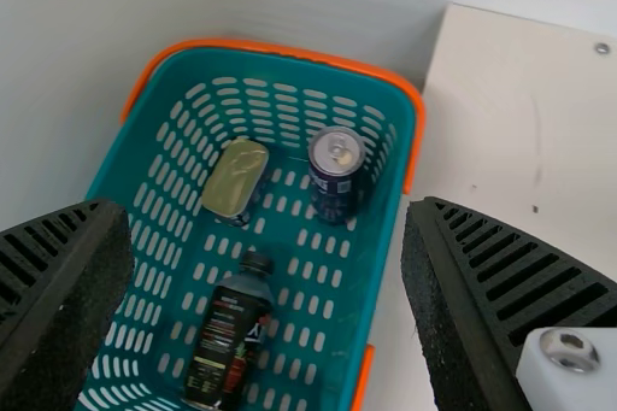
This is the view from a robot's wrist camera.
I'd like to know the width of the round can at 338,150. Measure in millimeters.
approximately 48 millimetres
Along its longest axis, how long is the bottle at 230,336 (millimeters)?
approximately 162 millimetres
To grasp the bottle at 230,336, what opening width is needed (millimeters)?
approximately 62 millimetres
